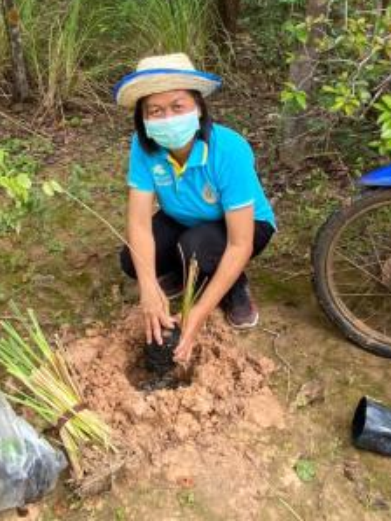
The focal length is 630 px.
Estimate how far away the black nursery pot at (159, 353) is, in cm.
222.9
